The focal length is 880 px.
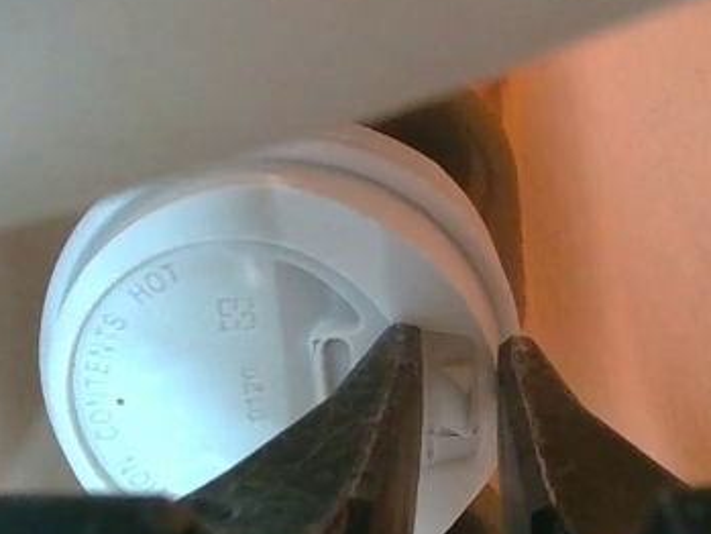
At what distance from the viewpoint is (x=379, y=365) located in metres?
0.124

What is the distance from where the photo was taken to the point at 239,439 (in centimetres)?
15.2

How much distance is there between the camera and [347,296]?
0.145 m

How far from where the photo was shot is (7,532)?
36 millimetres

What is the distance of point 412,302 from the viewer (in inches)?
5.72

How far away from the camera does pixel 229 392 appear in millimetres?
148

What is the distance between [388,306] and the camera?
0.479 ft

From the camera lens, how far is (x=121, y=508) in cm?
3.7
